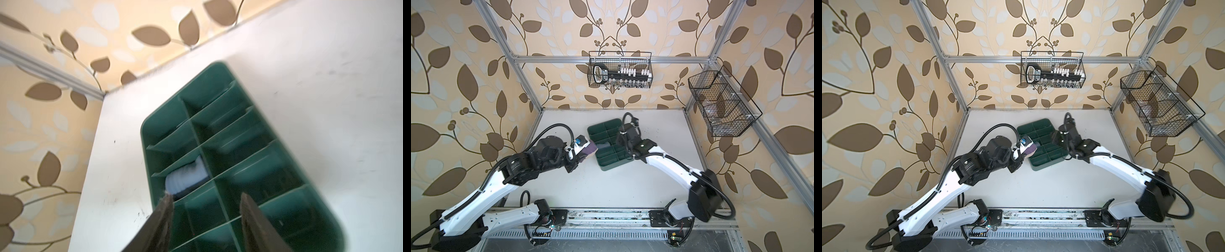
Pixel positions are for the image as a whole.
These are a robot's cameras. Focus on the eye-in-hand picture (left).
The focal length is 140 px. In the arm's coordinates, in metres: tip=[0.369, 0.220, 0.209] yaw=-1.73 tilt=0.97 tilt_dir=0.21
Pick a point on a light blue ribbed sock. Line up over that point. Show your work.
Light blue ribbed sock: pixel (185, 176)
Where the gripper would land: (255, 193)
Offset right in the image: about -0.121 m
Offset up in the image: about 0.028 m
Image right, in the arm's axes = (cos(yaw), sin(yaw)) = (cos(-1.73), sin(-1.73)) = (-0.159, -0.987)
Image up, in the arm's axes = (-sin(yaw), cos(yaw)) = (0.987, -0.159)
Move = offset right * image right + offset up * image up = -0.121 * (-0.159, -0.987) + 0.028 * (0.987, -0.159) = (0.047, 0.115) m
Goal = tip + move = (0.369, 0.220) + (0.047, 0.115) = (0.416, 0.335) m
Distance to move = sqrt(0.047^2 + 0.115^2) = 0.124 m
Already lined up (within 0.02 m)? 0.124 >= 0.02, so no
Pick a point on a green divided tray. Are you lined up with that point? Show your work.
Green divided tray: pixel (144, 130)
Where the gripper would land: (255, 193)
Offset right in the image: about -0.228 m
Offset up in the image: about 0.127 m
Image right, in the arm's axes = (cos(yaw), sin(yaw)) = (cos(-1.73), sin(-1.73)) = (-0.159, -0.987)
Image up, in the arm's axes = (-sin(yaw), cos(yaw)) = (0.987, -0.159)
Move = offset right * image right + offset up * image up = -0.228 * (-0.159, -0.987) + 0.127 * (0.987, -0.159) = (0.162, 0.205) m
Goal = tip + move = (0.369, 0.220) + (0.162, 0.205) = (0.531, 0.425) m
Distance to move = sqrt(0.162^2 + 0.205^2) = 0.261 m
Lined up (within 0.02 m)? 0.261 >= 0.02, so no
